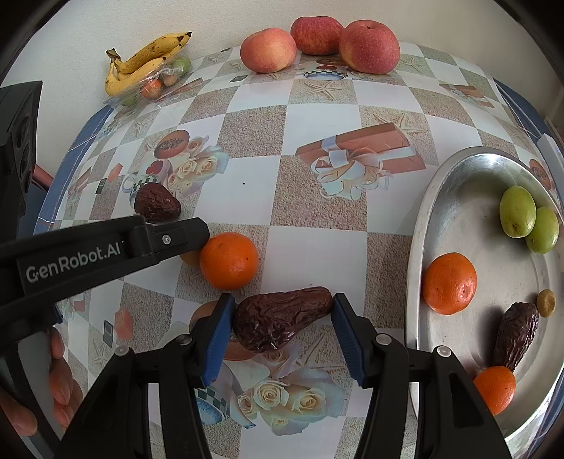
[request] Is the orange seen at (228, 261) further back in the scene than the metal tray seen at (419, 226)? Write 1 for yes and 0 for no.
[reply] 1
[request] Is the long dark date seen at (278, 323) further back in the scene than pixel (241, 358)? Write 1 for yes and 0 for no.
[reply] 0
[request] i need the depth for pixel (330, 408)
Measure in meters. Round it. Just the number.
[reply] 0.10
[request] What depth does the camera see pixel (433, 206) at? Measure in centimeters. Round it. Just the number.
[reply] 10
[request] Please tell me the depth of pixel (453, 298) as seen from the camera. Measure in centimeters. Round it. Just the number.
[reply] 8
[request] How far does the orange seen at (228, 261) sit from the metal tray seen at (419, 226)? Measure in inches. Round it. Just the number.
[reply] 4
